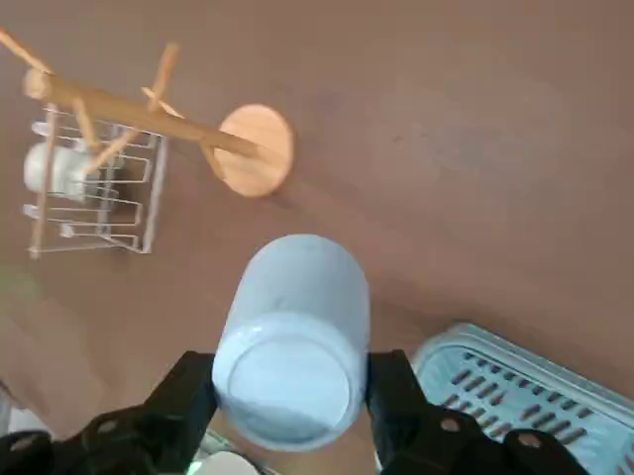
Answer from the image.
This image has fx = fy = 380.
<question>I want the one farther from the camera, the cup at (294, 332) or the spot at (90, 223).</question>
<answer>The spot at (90, 223)</answer>
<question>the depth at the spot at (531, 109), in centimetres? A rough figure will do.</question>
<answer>48 centimetres</answer>
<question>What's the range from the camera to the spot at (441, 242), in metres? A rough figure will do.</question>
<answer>0.53 metres</answer>
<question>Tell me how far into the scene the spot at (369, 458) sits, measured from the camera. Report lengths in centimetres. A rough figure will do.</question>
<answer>59 centimetres</answer>
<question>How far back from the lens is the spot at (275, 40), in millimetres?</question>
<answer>610 millimetres</answer>
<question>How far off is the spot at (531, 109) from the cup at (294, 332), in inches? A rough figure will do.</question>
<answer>19 inches</answer>
